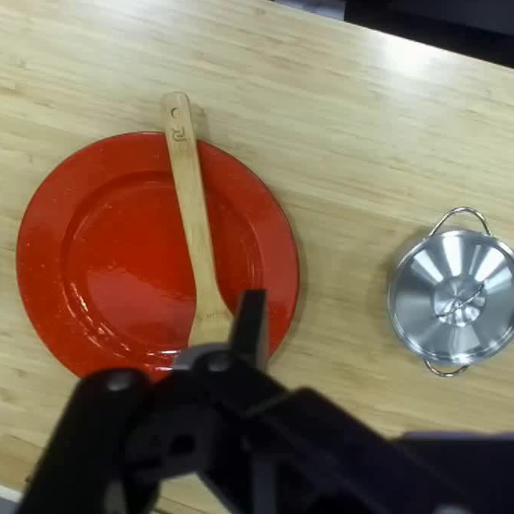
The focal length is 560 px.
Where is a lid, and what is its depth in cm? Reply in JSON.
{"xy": [424, 320], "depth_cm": 48.4}
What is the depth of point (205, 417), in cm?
11.1
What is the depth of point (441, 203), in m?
0.516
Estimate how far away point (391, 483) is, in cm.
7.4
